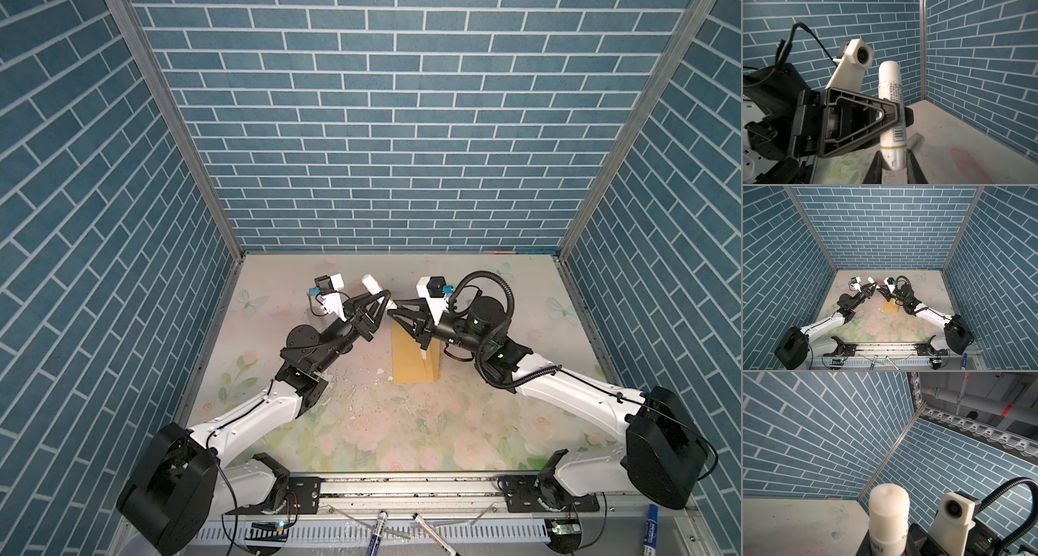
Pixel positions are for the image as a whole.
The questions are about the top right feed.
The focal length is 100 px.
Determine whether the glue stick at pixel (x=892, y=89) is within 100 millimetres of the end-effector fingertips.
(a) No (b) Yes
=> b
